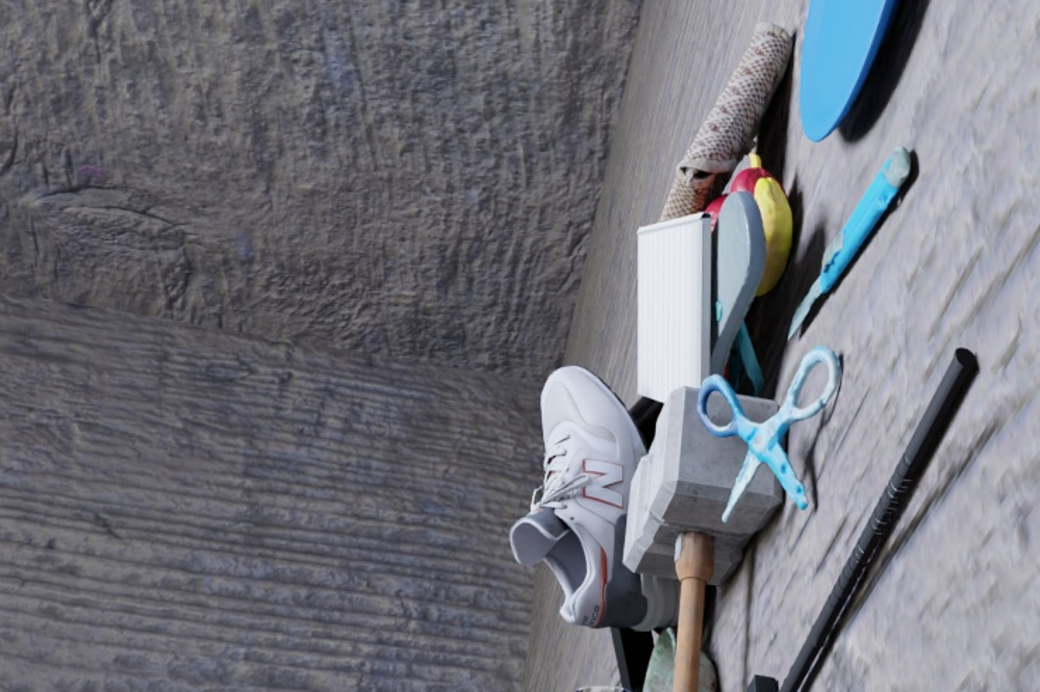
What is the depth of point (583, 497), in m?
0.994
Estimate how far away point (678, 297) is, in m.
1.016
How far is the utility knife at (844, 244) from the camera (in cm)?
79.3
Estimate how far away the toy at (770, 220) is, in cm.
100.1
